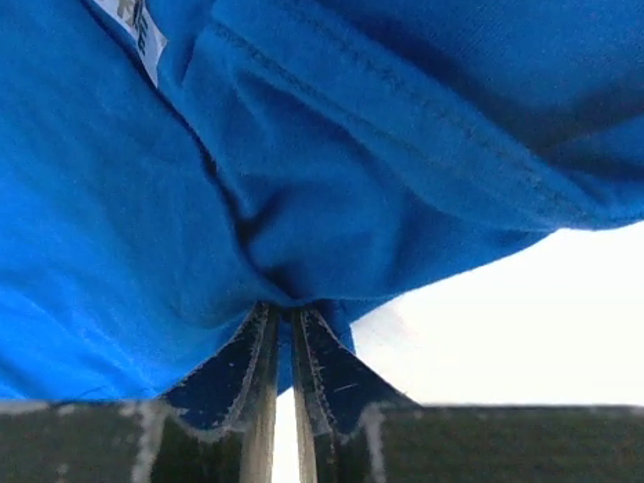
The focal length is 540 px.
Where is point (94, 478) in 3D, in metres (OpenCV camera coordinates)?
(-0.014, 0.015, 0.032)

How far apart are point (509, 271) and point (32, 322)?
16.1cm

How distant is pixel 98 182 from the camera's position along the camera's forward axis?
0.139 meters

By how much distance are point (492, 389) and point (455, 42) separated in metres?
0.102

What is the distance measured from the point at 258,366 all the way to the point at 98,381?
0.409ft

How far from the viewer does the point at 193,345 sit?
159mm

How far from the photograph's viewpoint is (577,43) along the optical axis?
0.280 ft

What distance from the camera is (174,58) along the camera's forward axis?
0.335 feet

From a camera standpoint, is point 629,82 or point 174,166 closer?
point 629,82

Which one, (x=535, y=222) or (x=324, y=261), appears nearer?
(x=535, y=222)

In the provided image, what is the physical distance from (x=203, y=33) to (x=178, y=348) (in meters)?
0.099

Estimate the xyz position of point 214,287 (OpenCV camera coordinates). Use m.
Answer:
(-0.027, 0.011, 0.136)

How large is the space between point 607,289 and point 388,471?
10.4cm

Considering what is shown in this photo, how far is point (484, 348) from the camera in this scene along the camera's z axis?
0.147 metres

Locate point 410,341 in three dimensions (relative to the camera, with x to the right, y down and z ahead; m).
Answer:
(0.024, 0.028, 0.154)

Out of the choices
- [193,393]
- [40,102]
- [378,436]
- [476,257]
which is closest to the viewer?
[378,436]

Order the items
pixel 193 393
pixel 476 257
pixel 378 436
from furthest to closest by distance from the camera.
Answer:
1. pixel 476 257
2. pixel 193 393
3. pixel 378 436

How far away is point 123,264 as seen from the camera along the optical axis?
6.00 inches

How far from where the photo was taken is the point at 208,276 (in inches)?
5.32

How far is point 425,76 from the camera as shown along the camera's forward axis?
0.290 feet

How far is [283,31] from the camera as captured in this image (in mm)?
90

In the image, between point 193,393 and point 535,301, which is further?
point 535,301
